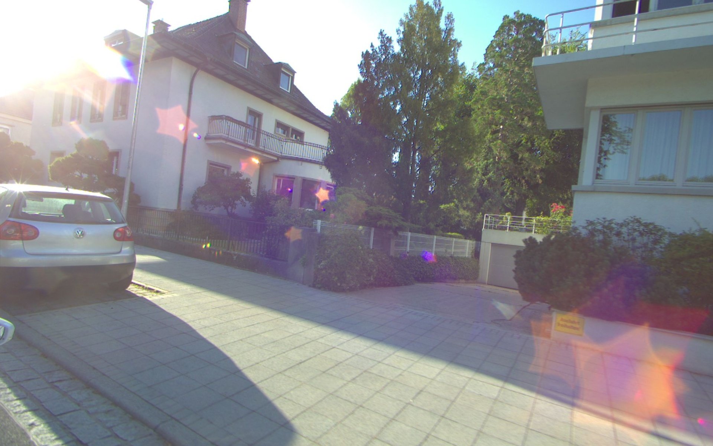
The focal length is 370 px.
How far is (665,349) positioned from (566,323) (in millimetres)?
1102

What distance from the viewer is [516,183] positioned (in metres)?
31.6

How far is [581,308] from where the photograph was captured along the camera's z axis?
530 centimetres

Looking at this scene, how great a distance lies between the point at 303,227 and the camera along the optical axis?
7.75m

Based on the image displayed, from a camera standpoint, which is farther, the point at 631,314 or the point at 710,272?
the point at 710,272

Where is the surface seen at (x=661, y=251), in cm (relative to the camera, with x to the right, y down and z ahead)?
(570, 33, 689)

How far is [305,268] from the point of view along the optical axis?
7.59 m

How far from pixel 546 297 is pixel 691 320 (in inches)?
89.7

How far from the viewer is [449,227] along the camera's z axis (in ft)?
74.4

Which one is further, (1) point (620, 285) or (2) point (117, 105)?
(2) point (117, 105)

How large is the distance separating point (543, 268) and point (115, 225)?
627cm

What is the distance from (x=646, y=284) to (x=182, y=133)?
675 inches

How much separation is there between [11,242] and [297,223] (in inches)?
183

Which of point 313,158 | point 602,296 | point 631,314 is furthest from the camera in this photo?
point 313,158

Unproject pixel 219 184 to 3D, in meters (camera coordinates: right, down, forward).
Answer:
(-6.26, -2.11, 16.51)

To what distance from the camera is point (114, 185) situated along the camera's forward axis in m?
15.1

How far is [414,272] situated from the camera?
11622mm

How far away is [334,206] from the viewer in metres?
8.98

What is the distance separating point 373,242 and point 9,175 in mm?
22159

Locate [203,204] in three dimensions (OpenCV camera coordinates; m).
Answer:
(-6.64, -1.17, 15.74)

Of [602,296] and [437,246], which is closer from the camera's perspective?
[602,296]

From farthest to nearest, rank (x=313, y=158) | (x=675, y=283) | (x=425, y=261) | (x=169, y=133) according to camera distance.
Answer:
(x=313, y=158) > (x=169, y=133) > (x=425, y=261) > (x=675, y=283)

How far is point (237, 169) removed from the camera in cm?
1918
